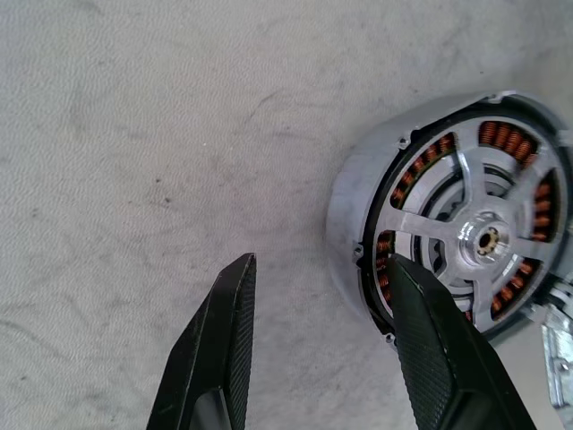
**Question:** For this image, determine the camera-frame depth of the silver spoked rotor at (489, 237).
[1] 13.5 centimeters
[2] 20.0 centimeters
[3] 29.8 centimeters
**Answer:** [1] 13.5 centimeters

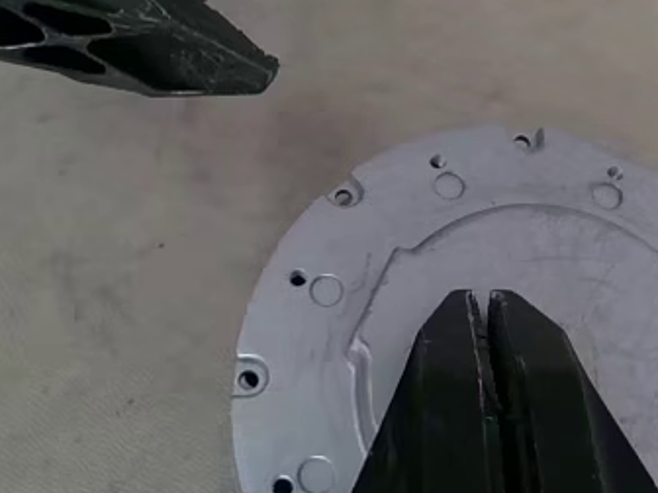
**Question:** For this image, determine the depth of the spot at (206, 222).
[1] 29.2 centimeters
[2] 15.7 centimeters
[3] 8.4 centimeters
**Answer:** [2] 15.7 centimeters

